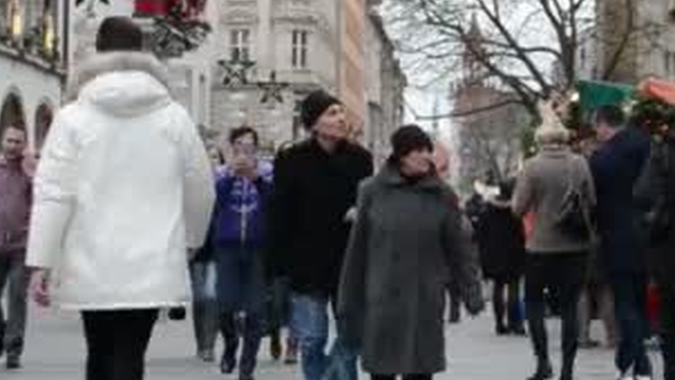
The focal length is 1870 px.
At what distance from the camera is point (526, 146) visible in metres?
43.5

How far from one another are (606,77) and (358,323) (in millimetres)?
47950

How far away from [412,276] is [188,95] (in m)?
56.3

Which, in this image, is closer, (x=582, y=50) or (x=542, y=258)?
(x=542, y=258)

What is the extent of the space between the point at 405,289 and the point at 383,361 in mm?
393

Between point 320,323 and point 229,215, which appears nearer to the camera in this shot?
point 320,323

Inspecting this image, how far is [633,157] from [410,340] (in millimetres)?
4503

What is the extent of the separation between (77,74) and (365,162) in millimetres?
2867

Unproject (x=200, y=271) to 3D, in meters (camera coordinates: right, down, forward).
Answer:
(-1.16, 0.69, 16.06)

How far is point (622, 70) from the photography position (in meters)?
60.4

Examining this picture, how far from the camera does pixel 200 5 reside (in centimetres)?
6238

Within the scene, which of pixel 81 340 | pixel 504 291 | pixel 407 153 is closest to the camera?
pixel 407 153

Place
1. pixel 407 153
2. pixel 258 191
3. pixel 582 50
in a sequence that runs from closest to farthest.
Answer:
pixel 407 153 < pixel 258 191 < pixel 582 50

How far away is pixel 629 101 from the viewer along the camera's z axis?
19.2 meters

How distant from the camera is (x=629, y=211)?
13.5 m

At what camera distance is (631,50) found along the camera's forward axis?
59.7m

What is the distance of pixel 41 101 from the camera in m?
48.7

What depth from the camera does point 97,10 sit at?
53454 mm

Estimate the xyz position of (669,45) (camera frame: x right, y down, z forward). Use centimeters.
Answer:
(1333, -579, 7453)

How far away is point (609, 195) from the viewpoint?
13643 millimetres

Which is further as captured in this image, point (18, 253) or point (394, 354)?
point (18, 253)

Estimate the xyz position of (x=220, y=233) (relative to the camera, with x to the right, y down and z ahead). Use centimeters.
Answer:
(-93, 35, 1508)

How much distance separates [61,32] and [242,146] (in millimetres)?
36795
